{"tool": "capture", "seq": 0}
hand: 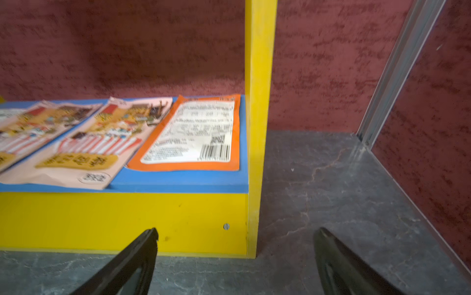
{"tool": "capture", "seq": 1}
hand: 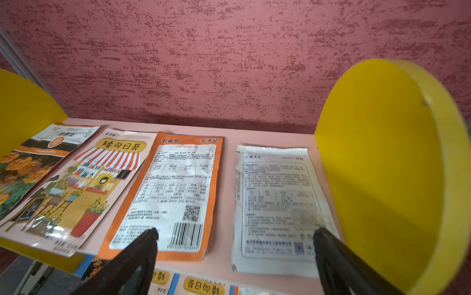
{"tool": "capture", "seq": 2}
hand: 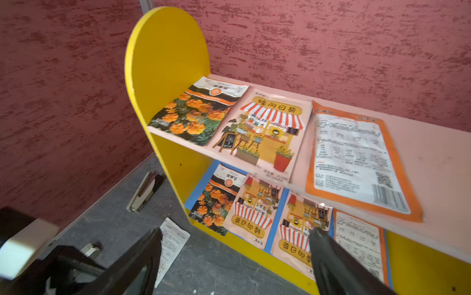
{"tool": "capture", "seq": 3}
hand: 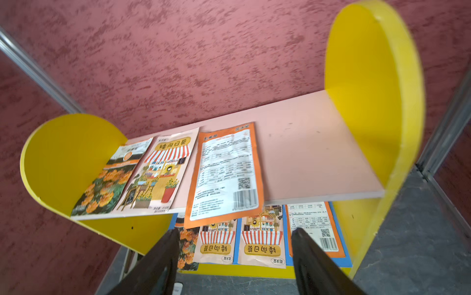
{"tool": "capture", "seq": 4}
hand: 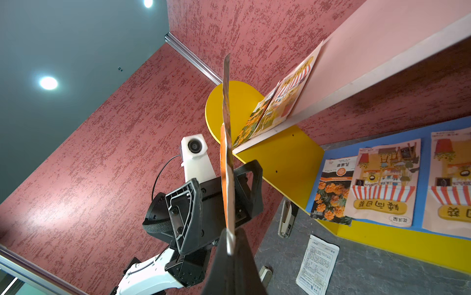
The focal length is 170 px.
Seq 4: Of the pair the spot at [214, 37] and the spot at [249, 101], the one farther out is the spot at [214, 37].
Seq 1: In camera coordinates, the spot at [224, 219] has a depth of 17.9 centimetres.
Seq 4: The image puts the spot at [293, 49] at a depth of 53.8 centimetres.
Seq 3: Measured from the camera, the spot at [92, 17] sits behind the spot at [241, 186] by 20.7 centimetres.
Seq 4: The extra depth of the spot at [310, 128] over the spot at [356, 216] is 46.4 centimetres.
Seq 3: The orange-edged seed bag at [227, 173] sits 24.4 centimetres from the camera.
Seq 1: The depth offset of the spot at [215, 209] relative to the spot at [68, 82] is -36.0 centimetres.
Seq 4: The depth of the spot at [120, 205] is 69.4 centimetres.
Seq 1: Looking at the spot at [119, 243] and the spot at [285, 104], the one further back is the spot at [285, 104].
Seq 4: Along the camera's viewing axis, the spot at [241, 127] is 45.9 centimetres out.
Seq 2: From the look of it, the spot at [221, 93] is 32.3 centimetres from the camera.
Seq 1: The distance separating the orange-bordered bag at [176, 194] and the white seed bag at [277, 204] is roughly 12.1 centimetres.
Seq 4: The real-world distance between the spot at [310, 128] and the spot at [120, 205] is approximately 91.1 centimetres.
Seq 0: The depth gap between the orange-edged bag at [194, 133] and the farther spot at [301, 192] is 10.0 centimetres.
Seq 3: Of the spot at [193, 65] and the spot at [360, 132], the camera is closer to the spot at [360, 132].
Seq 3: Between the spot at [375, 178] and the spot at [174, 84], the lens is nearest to the spot at [375, 178].
